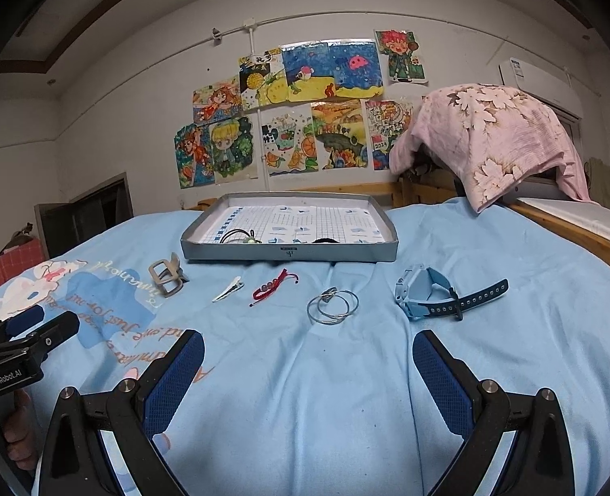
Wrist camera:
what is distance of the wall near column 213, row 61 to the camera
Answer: Roughly 107.0 cm.
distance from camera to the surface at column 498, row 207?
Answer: Roughly 36.2 cm.
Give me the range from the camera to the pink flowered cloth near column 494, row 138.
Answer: Roughly 37.9 cm.
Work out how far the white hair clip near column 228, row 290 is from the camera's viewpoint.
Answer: Roughly 32.1 cm.
